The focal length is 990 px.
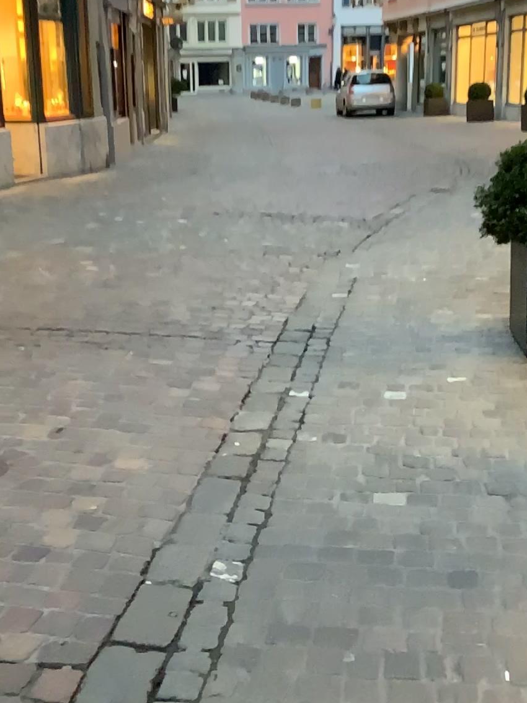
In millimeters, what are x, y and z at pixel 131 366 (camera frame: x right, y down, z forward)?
(-583, 65, 4330)

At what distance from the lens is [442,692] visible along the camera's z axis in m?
2.11

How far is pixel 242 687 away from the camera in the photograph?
2.16 m

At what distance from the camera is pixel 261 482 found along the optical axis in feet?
10.5

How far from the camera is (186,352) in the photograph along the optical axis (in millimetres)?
4556

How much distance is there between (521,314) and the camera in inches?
179

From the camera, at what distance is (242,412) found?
382cm

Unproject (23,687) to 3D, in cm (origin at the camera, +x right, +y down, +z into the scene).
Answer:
(-51, 72, 214)

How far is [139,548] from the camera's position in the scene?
2770mm

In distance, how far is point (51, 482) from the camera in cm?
314

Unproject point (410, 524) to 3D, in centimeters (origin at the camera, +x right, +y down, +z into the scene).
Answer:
(42, 50, 289)

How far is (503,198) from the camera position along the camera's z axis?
4505mm
